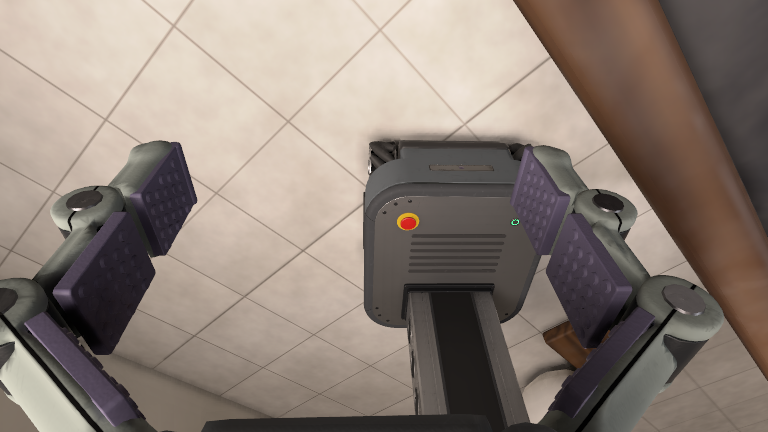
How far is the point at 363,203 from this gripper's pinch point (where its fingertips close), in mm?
931

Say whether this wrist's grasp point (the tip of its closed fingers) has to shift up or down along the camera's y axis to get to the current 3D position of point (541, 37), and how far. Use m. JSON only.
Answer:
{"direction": "up", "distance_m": 0.046}

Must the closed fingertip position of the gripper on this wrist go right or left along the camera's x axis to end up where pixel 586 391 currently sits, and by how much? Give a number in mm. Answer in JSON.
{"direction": "right", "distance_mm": 43}

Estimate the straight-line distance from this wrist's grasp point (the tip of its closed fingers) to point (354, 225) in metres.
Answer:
1.09

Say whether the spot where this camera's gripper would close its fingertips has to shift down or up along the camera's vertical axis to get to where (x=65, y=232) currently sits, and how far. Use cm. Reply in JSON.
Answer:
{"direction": "down", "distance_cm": 1.8}

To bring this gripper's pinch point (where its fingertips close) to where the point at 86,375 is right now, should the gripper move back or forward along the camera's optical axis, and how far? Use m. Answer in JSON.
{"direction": "back", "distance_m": 0.070}

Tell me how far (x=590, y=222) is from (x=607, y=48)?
0.07 m

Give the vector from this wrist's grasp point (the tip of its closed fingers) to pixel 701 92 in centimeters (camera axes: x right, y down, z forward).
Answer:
(13.5, -3.4, 2.8)

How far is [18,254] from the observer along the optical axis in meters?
1.25

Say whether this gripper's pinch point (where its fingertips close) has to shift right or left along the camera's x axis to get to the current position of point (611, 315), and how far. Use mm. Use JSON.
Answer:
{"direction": "right", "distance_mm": 59}

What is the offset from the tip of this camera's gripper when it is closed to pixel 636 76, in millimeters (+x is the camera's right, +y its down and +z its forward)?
(96, -34, 7)

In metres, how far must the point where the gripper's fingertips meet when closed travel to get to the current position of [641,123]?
0.11

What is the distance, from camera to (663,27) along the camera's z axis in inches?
5.42

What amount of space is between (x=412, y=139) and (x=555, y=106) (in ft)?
1.15

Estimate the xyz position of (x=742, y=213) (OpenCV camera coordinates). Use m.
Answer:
(0.159, -0.001, 0.188)

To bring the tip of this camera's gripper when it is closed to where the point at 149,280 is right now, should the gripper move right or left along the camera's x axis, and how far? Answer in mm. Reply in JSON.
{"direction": "left", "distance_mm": 53}

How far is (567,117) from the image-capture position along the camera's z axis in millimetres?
1031

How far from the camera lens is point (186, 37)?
34.72 inches

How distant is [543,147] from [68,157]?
1.25 meters

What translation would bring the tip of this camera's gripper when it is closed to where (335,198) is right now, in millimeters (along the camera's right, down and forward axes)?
(-124, -34, 1020)
